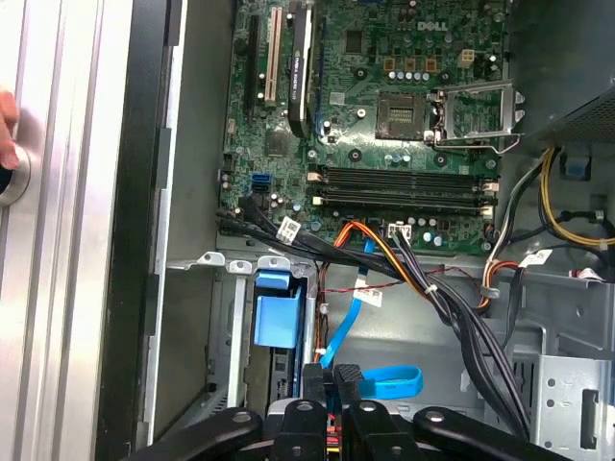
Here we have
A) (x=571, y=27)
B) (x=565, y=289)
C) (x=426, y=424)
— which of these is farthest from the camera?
(x=571, y=27)

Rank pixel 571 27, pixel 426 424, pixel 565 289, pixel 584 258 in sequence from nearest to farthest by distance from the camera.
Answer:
pixel 426 424
pixel 565 289
pixel 571 27
pixel 584 258

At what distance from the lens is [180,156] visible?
250mm

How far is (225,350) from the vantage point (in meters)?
0.359

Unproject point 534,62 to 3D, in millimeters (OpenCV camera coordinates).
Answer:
(178, -134, 293)

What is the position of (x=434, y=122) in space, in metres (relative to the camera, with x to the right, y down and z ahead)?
(0.114, -0.099, 0.334)

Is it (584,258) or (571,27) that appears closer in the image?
(571,27)

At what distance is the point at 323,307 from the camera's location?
278mm

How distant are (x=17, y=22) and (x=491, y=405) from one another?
551mm

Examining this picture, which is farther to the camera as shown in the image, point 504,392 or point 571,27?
point 571,27

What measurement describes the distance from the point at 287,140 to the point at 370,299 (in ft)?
0.524

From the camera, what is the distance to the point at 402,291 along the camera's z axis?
0.352 meters

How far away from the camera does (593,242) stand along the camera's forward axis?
0.919 feet

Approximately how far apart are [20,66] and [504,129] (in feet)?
1.558

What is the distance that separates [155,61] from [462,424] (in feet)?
0.677

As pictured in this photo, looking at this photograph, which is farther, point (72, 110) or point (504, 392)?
point (72, 110)

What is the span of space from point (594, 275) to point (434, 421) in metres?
0.226

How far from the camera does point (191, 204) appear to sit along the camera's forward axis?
0.913ft

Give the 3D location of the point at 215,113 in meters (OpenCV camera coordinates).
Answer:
(-0.075, -0.102, 0.321)

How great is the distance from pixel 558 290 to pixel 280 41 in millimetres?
293

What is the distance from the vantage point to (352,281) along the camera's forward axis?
0.352m

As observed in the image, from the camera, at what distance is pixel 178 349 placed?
278mm

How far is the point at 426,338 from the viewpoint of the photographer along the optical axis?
349mm
